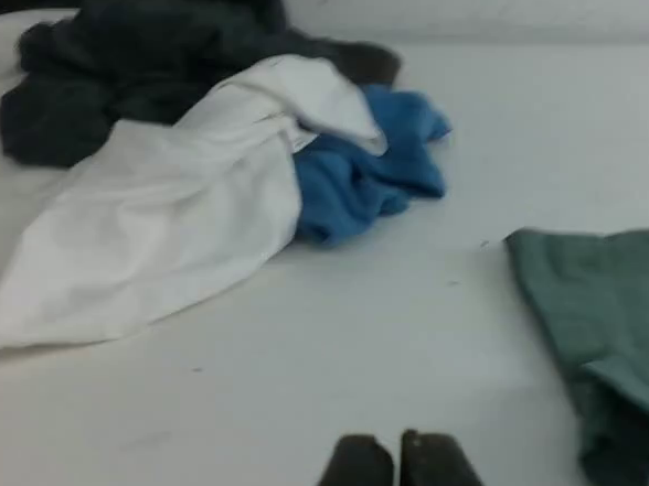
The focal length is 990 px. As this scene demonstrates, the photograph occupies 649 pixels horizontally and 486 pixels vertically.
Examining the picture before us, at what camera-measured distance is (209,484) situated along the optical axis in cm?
39.5

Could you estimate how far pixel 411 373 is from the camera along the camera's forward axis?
1.483ft

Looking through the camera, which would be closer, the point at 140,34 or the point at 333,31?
the point at 140,34

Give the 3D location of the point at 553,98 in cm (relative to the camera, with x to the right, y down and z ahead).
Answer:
(16.8, -10.6, 72.6)

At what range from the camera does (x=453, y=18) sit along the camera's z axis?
824mm

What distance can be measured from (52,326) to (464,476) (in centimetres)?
38.8

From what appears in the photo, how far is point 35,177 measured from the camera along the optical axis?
554 mm

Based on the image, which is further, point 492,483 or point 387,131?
point 387,131

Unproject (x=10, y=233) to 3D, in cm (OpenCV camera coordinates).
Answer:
(-15.7, -0.5, 50.9)

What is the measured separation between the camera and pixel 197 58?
0.59m

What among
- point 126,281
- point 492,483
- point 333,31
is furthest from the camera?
point 333,31

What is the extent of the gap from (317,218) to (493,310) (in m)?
0.11

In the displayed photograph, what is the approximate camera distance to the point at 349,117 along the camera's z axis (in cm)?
59.2

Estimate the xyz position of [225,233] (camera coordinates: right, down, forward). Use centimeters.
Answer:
(-5.1, -0.5, 52.3)

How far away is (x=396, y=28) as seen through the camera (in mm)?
830

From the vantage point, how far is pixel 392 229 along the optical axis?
22.22 inches

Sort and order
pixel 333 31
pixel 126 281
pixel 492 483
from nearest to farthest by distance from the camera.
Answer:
1. pixel 492 483
2. pixel 126 281
3. pixel 333 31

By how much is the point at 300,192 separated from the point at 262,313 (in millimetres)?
83

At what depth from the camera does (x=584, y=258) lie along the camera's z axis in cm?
51.9

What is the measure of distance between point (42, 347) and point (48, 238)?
5.2 centimetres

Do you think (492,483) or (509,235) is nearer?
(492,483)

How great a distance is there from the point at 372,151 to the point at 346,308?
13.3 centimetres

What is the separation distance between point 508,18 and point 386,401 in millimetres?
482
